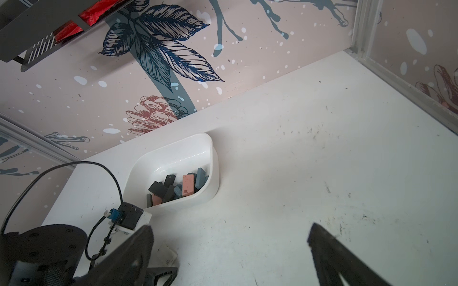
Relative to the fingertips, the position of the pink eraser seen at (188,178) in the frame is higher.
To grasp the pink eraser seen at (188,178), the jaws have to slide left.
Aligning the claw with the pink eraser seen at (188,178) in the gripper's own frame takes 9.8cm left and 14.9cm down.
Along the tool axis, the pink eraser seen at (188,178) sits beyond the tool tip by 23.3cm.
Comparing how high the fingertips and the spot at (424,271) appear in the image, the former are higher.
